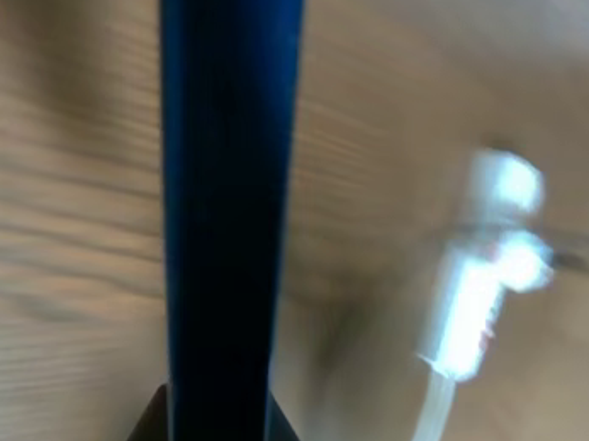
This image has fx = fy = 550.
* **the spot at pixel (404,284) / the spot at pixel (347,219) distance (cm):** 12.3
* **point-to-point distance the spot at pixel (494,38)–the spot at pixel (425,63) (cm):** 10.5
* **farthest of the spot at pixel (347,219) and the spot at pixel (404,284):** spot at pixel (404,284)
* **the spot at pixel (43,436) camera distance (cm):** 24.1
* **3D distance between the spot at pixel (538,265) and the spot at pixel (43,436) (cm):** 43.7
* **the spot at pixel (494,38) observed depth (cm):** 46.7
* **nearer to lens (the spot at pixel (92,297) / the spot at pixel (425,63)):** spot at pixel (92,297)
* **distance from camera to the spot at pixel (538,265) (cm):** 52.2
